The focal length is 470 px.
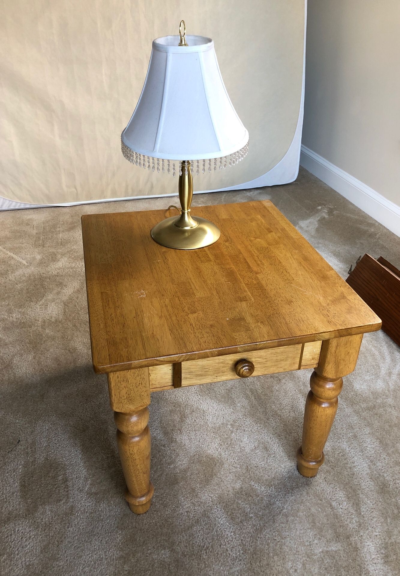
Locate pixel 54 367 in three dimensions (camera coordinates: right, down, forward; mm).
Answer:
(-493, 270, 1583)

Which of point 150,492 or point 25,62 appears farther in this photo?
point 25,62

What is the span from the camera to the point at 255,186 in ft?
9.61

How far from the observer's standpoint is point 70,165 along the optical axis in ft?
8.32

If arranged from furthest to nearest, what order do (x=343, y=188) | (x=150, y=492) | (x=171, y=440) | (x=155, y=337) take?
(x=343, y=188)
(x=171, y=440)
(x=150, y=492)
(x=155, y=337)

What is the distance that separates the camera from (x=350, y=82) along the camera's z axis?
2562mm

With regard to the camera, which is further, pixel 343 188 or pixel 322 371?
pixel 343 188

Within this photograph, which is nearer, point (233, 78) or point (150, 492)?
point (150, 492)

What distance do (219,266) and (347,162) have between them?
74.0 inches

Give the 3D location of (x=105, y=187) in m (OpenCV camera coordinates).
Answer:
(-0.53, -0.57, 2.66)

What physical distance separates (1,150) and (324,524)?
7.32 ft

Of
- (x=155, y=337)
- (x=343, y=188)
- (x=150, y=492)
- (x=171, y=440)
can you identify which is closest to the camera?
(x=155, y=337)

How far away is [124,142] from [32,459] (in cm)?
88

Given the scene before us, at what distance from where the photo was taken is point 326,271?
45.4 inches

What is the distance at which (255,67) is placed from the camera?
8.27ft

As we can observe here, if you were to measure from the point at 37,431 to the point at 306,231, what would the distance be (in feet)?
5.37

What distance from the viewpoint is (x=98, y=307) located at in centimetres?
101

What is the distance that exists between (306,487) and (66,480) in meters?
0.63

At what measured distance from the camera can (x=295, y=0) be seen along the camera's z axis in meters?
2.42

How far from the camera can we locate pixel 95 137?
97.9 inches

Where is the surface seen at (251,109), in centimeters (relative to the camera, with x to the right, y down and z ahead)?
(29, -100, 263)

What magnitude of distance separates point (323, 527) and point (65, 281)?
139 cm

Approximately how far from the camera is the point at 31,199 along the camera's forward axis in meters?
2.59
